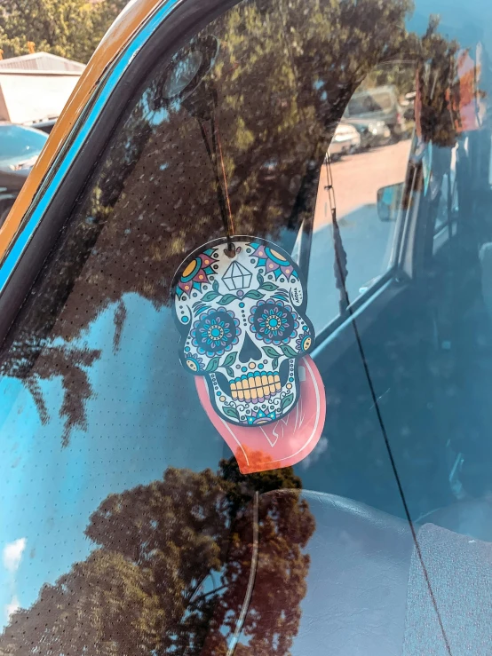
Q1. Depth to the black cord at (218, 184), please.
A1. Around 14.4 in.

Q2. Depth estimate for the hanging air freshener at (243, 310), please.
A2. Around 13.9 in.

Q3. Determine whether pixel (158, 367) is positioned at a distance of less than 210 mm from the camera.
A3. No.

